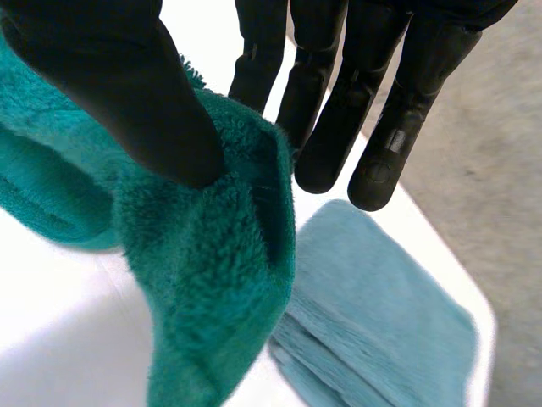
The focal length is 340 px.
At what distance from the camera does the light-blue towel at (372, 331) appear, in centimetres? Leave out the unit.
25.7
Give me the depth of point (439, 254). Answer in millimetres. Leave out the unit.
582
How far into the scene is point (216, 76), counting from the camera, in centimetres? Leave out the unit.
44.9
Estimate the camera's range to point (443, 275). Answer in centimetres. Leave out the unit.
55.0
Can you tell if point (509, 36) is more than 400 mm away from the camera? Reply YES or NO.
YES
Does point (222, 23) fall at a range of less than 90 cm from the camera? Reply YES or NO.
YES
